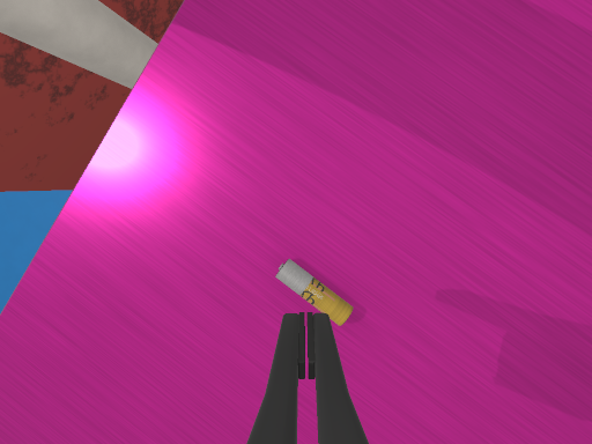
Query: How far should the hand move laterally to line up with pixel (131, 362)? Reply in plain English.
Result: 0.122 m left, more or less.
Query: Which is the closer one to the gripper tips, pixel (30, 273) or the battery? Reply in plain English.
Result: closer: the battery
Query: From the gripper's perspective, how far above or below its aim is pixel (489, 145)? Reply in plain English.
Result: Jog 0.059 m up.
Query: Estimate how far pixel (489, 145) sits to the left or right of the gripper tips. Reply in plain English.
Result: About 0.106 m right.
